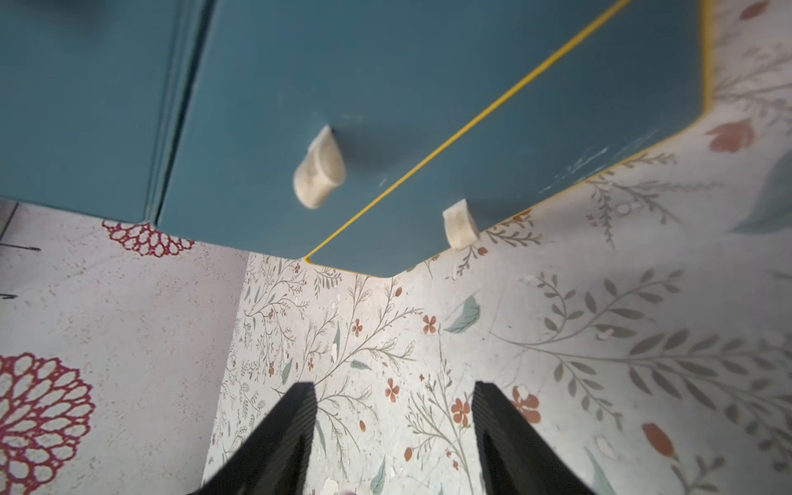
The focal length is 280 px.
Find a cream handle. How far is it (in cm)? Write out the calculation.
Pixel: (319, 170)
Endpoints: (295, 193), (339, 149)
Size in the image = √((339 − 295)² + (193 − 149)²) = 62 px
True size ≈ 1.9 cm
Distance = focal length × true size ÷ size in the image = 280 × 1.9 ÷ 62 = 8.6 cm
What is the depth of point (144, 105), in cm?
7.9
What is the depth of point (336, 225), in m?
0.145
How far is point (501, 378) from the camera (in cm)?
14.5
